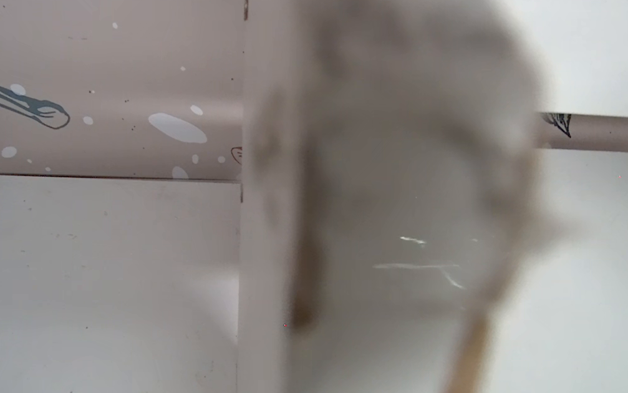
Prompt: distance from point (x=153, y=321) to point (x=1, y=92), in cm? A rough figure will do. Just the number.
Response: 27

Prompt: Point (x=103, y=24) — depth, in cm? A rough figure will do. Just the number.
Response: 38

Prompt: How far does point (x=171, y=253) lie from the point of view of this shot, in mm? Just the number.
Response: 422

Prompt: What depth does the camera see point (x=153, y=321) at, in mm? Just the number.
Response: 373

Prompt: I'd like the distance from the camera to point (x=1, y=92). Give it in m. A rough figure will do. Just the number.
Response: 0.41

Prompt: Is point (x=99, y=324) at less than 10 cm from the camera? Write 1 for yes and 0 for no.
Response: 0

